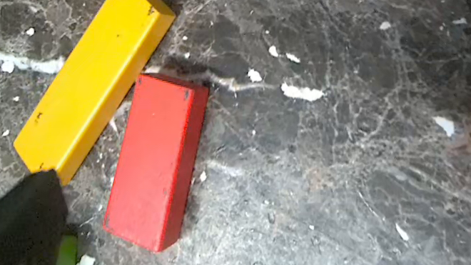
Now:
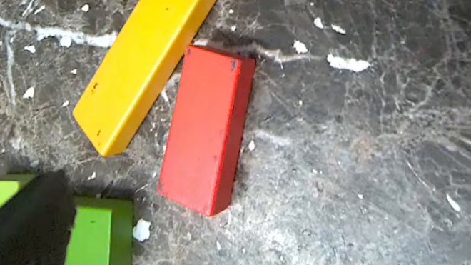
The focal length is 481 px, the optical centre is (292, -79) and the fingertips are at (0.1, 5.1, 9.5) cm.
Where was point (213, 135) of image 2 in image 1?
[164, 165]
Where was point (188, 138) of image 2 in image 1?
[137, 169]
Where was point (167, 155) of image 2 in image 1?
[114, 187]
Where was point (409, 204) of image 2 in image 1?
[359, 234]
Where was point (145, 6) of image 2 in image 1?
[95, 31]
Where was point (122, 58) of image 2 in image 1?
[69, 85]
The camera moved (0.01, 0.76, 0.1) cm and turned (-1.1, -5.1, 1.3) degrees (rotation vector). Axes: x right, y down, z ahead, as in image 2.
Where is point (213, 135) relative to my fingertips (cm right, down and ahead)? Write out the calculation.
Same point in image 1: (164, 165)
Lens distortion: small
Without the rotation = (164, 165) rotated by (1.1, 5.1, -1.3) degrees = (215, 151)
Disparity in y = 151 - 135 = 16 px
Pixels from centre = 151 - (-79) = 230 px
Depth = (focal length * move down - pixels from centre * move ahead) / disparity = (481 * 0.76 - 230 * 0.1) / 16 = (365.56 - 23) / 16 = 342.56 / 16 = 21.4 cm
Right of the camera ≈ -3.5 cm
Down from the camera ≈ 8.9 cm
Offset = (right, down, depth) - fingertips = (-3.5, 8.9, 21.4) - (0.1, 5.1, 9.5) = (-3.6, 3.8, 11.9) cm
Would the fingertips close on that exact spot? no
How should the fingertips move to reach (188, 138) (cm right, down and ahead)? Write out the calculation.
Same point in image 1: (137, 169)
Lens distortion: small, but non-square pixels can throw off triangulation
Estimated depth ≈ 20.9 cm
Right of the camera ≈ -4.6 cm
Down from the camera ≈ 8.8 cm
Offset = (right, down, depth) - fingertips = (-4.6, 8.8, 20.9) - (0.1, 5.1, 9.5) = (-4.7, 3.7, 11.4) cm
Would the fingertips close on that exact spot? no
